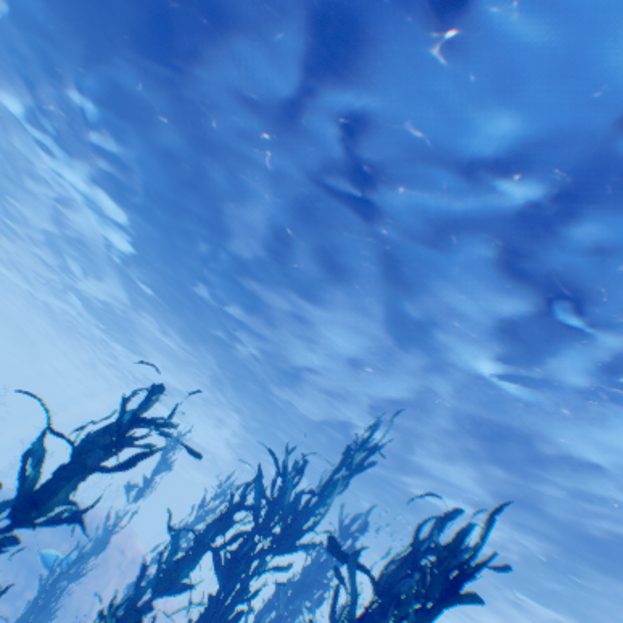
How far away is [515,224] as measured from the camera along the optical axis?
8373 millimetres

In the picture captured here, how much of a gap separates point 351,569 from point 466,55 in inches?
245

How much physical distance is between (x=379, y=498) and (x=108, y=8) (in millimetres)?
19028

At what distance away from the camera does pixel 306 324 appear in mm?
14163

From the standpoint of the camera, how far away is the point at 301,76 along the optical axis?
8603 millimetres

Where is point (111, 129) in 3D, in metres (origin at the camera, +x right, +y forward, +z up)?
(-4.86, 12.64, 4.27)

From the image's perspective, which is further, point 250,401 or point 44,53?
point 250,401

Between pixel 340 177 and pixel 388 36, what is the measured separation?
257cm

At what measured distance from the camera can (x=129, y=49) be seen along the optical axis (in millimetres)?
10304

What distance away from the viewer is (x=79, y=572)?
32.9 feet

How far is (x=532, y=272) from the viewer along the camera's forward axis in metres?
8.83

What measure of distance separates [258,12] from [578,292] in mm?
6375

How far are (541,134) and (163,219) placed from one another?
32.9ft

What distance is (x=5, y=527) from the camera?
4.43 metres

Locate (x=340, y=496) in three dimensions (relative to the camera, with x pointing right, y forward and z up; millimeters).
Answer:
(1369, 24926, -9313)

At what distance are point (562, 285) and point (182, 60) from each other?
7.49 meters

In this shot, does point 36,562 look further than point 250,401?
No

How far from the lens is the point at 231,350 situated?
18791 mm

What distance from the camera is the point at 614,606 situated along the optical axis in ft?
52.8

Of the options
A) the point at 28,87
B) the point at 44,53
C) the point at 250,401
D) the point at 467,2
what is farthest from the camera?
the point at 250,401

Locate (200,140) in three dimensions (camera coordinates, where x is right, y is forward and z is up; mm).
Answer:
(-2373, 11088, 3434)

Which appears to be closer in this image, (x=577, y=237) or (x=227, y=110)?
(x=577, y=237)

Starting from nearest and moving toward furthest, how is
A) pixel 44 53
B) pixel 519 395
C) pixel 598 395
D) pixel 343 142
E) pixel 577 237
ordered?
pixel 577 237
pixel 343 142
pixel 598 395
pixel 519 395
pixel 44 53
